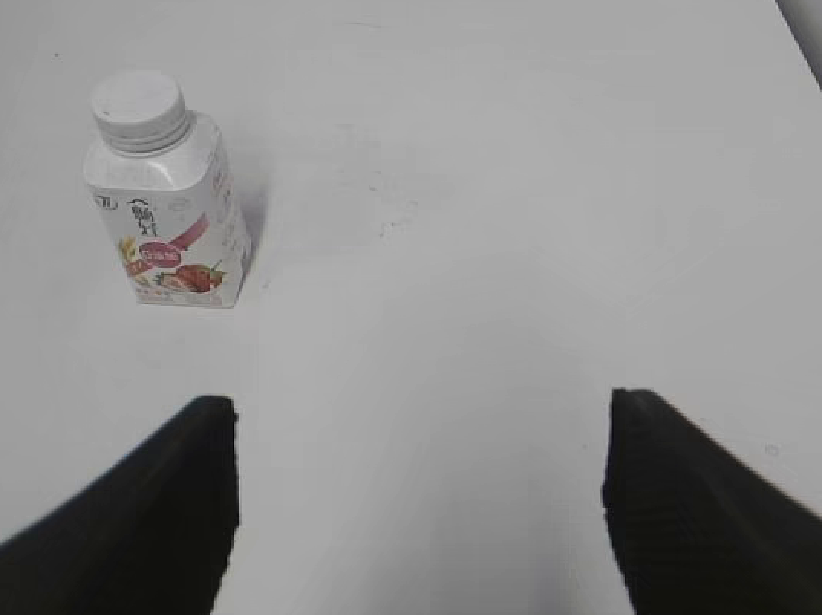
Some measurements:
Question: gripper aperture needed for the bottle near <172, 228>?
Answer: The bottle near <172, 228> has a width of 2.5in.

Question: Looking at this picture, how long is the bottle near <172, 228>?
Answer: Taking its longest dimension, the bottle near <172, 228> measures about 5.0in.

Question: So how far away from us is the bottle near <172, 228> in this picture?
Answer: Seen from the camera, the bottle near <172, 228> lies at a depth of 14.3in.

